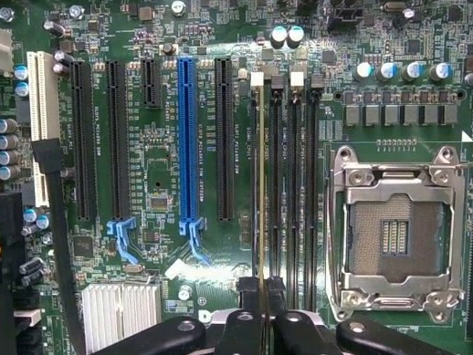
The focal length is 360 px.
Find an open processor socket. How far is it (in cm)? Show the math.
Location: (397, 235)
Opposite edges: (394, 310), (395, 164)
Apparent span = √((395 - 394)² + (310 - 164)²) = 146 px
Actual span ≈ 8.3 cm
Distance from the camera = focal length · actual span / apparent span = 360 · 8.3 / 146 = 20.5 cm
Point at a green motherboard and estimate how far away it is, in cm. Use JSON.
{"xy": [163, 173], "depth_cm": 20.9}
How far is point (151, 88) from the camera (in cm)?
19.8
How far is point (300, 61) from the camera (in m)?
0.199
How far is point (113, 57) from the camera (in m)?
0.205
